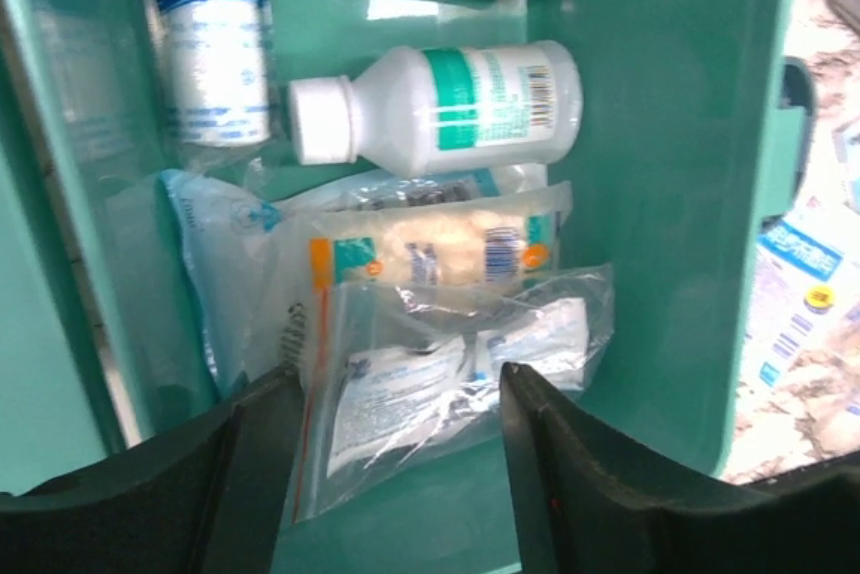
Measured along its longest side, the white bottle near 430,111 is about 4 inches.
